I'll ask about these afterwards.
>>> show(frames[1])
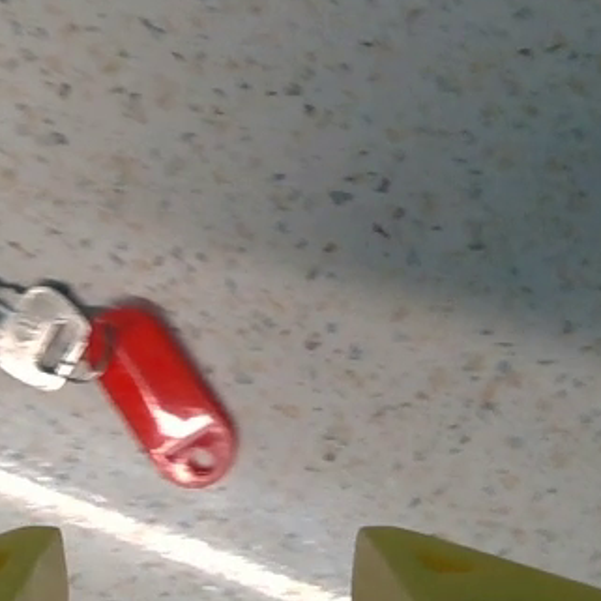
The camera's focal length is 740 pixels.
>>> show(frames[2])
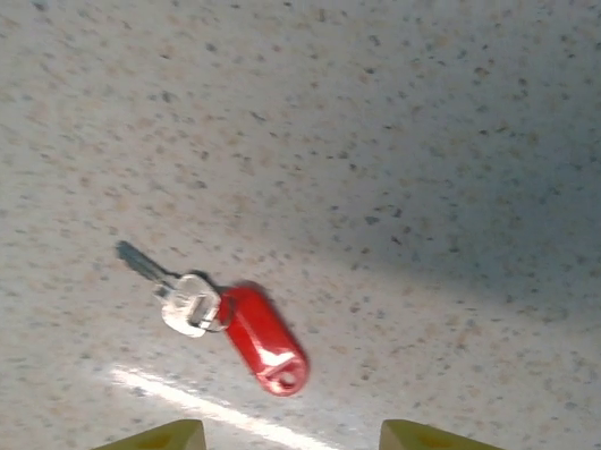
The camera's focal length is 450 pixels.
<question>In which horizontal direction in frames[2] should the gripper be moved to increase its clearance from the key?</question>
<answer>right</answer>
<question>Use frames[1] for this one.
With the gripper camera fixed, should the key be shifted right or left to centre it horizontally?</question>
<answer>right</answer>
